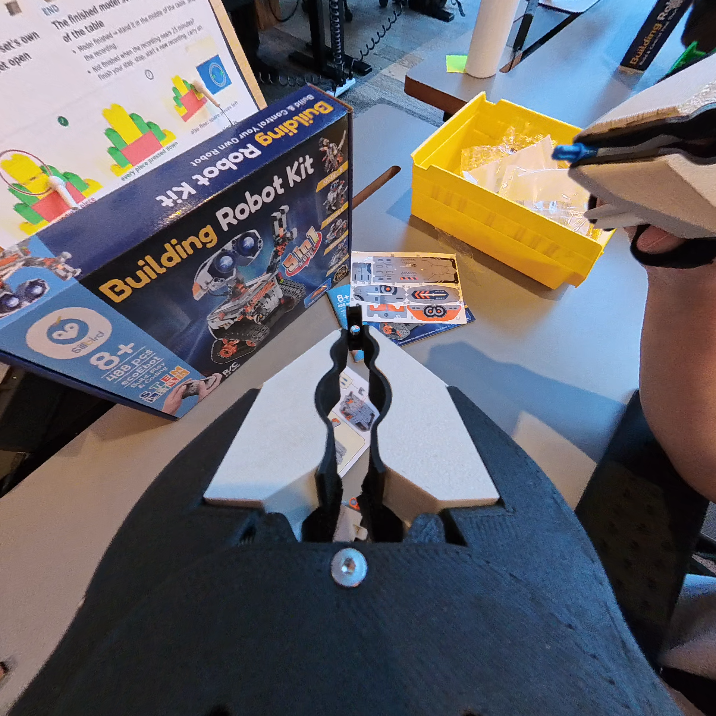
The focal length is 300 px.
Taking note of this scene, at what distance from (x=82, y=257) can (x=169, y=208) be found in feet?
0.211

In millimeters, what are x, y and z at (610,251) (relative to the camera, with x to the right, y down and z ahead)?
(407, -171, 485)

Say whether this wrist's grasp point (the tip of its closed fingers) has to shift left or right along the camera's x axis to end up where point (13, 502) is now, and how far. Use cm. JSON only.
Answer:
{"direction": "left", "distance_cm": 38.7}

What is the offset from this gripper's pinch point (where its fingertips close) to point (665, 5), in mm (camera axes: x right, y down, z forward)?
(608, -684, 442)

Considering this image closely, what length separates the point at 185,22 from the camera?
274 millimetres

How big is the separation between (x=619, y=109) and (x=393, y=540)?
1.157 ft

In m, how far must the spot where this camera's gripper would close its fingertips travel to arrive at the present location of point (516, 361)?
0.335

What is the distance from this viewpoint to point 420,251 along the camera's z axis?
1.604ft

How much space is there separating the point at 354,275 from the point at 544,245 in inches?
10.41

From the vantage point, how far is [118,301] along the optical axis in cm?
21.8

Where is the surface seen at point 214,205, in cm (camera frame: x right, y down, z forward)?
(-10.8, -11.5, 22.6)

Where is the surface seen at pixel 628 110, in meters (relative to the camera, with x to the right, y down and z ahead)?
(0.089, -0.081, 0.099)

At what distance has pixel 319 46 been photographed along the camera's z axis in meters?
1.907

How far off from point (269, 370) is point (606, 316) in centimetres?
48.7

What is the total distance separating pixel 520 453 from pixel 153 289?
0.265 meters

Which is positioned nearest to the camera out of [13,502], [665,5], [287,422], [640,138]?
[287,422]

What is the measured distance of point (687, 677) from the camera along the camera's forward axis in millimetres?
265

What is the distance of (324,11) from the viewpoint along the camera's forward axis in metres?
2.258

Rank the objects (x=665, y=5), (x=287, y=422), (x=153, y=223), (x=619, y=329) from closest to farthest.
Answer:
(x=287, y=422) < (x=153, y=223) < (x=619, y=329) < (x=665, y=5)

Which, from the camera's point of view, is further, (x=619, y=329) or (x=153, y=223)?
(x=619, y=329)

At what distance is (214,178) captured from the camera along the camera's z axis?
228 mm

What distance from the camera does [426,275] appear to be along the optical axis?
466 mm

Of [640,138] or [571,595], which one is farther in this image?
[640,138]

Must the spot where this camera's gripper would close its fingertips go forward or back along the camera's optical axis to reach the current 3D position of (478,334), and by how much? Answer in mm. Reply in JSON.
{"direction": "forward", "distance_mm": 273}

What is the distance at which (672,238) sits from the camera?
13.6 centimetres

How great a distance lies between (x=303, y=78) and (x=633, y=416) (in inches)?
103.10
